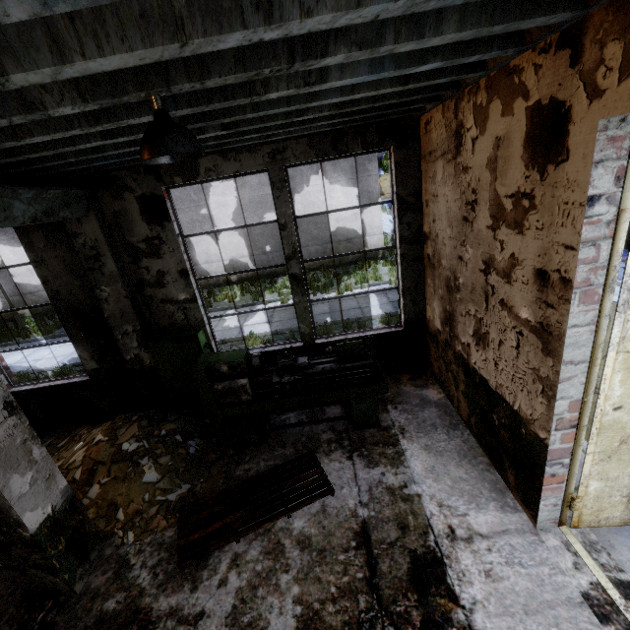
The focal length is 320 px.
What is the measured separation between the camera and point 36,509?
3266 mm

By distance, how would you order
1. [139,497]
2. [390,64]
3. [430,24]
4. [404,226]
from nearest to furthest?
[430,24]
[390,64]
[139,497]
[404,226]

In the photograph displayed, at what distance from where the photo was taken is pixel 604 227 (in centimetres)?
223

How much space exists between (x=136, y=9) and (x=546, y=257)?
310cm

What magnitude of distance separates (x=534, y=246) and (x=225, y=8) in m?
2.78

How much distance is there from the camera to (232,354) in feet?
16.4

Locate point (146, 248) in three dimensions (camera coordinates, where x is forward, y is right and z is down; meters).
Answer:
(5.37, -2.88, -1.13)

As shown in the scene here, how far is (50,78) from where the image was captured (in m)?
1.57

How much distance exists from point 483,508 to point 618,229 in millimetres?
3261

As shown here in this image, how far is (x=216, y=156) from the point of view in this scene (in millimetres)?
4879

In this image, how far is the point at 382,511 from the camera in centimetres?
389

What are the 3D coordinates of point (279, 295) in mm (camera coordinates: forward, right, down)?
(12516, -1428, -763)

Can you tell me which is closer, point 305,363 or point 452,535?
point 452,535

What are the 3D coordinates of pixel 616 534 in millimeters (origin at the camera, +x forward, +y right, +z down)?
(3359, 3218, 2336)

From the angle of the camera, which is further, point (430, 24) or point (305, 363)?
point (305, 363)

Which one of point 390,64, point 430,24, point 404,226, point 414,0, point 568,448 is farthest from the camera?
point 404,226

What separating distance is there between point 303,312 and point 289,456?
2460mm

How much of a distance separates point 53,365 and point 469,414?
37.7 feet

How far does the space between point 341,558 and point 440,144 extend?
206 inches

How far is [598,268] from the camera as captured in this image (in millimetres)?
2344

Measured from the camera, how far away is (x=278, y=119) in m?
3.37

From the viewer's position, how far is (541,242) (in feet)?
8.70

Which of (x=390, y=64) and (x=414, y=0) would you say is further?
(x=390, y=64)
